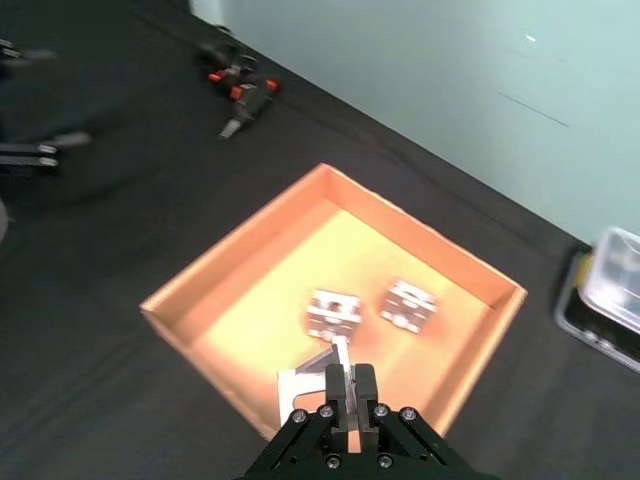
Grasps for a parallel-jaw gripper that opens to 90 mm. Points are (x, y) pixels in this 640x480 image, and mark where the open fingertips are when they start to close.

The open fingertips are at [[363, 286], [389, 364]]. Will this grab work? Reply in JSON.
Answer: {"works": false, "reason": "slips"}

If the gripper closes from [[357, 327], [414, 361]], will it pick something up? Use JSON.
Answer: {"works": false, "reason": "misses"}

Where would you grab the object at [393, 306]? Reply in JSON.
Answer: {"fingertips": [[384, 281], [418, 355]]}

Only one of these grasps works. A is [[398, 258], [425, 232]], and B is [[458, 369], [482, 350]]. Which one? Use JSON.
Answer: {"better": "A", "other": "too_narrow"}

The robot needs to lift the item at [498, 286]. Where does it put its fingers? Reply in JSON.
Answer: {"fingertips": [[430, 383], [466, 411]]}

